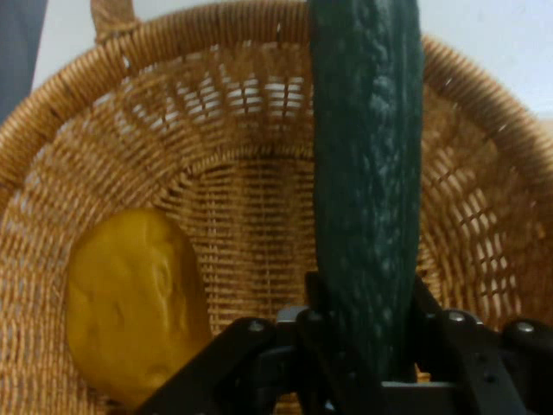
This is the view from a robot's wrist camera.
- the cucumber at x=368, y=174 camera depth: 13.5 cm
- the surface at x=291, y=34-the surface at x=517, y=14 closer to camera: the surface at x=291, y=34
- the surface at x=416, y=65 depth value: 13.7 cm
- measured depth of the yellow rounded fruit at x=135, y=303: 21.8 cm
